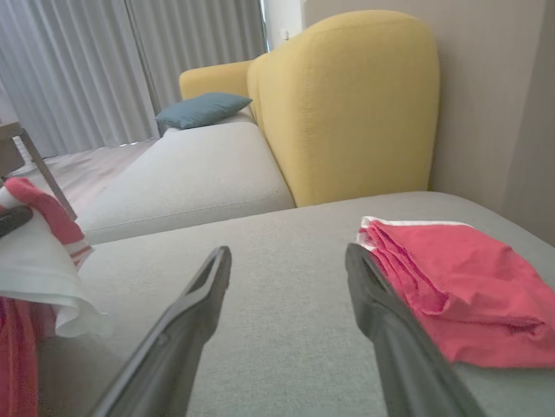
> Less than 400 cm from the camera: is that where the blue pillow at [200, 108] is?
Yes.
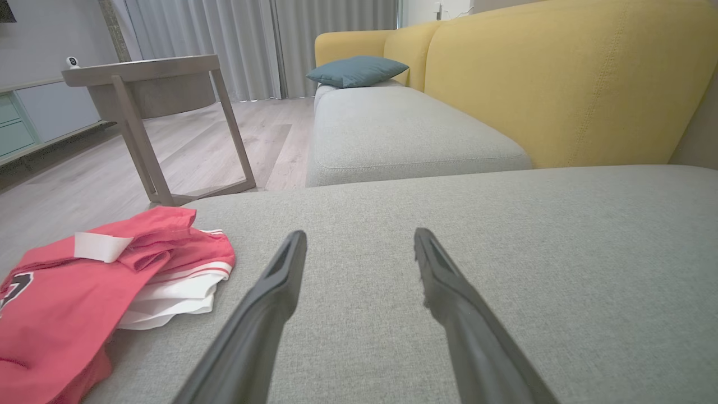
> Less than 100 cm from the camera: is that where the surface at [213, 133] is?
No.
